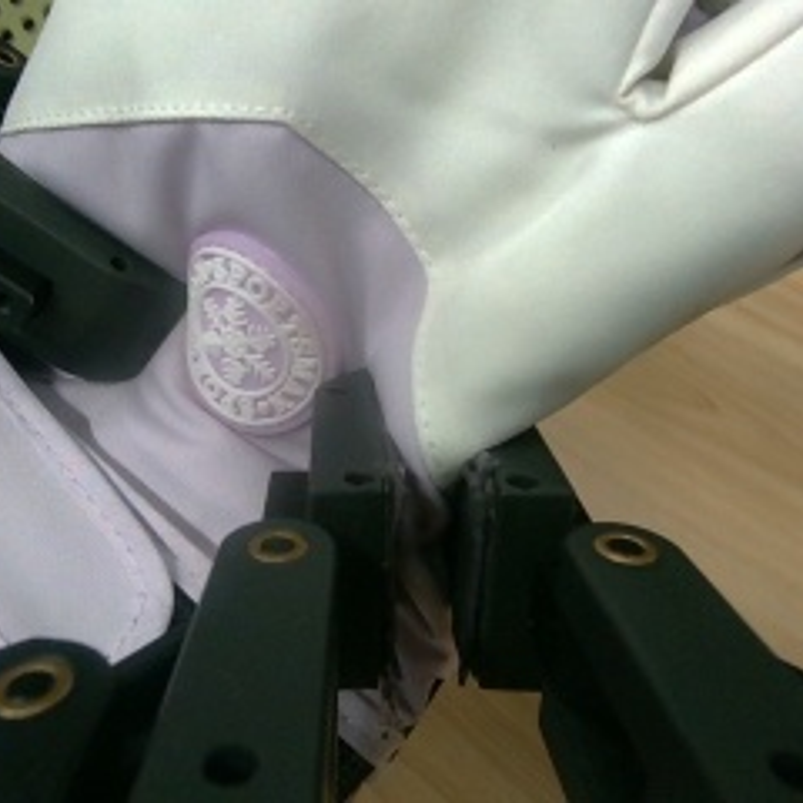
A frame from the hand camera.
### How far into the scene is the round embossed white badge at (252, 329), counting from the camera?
10.6 centimetres.

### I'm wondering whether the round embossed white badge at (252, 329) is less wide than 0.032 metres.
Yes.

